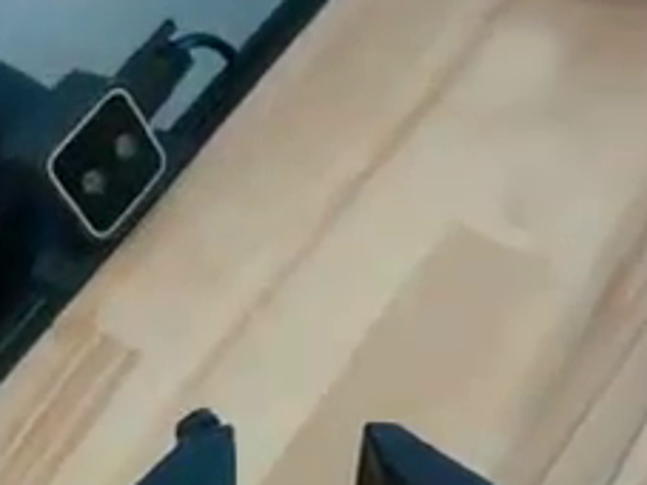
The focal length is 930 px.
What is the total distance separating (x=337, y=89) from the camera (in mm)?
382

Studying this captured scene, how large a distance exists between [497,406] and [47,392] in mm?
153

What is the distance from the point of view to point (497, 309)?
301mm

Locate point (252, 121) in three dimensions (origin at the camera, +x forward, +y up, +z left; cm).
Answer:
(38.1, 4.9, 3.0)

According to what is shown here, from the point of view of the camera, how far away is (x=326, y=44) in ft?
1.318

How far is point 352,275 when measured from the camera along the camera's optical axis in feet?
1.054

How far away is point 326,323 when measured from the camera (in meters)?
0.310

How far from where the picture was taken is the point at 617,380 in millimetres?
276

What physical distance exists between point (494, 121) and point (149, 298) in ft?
0.467

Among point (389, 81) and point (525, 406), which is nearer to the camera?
point (525, 406)

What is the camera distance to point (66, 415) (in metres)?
0.307

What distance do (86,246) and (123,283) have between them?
0.067 feet

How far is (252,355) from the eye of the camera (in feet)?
1.011

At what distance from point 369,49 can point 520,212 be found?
0.111 m

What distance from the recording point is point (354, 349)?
30.2 cm

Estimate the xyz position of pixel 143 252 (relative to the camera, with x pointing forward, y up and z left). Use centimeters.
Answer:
(34.8, -0.4, 6.9)

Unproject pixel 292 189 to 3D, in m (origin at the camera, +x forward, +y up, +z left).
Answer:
(0.353, 0.019, 0.013)

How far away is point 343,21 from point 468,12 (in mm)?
53

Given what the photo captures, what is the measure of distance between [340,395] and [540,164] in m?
0.111
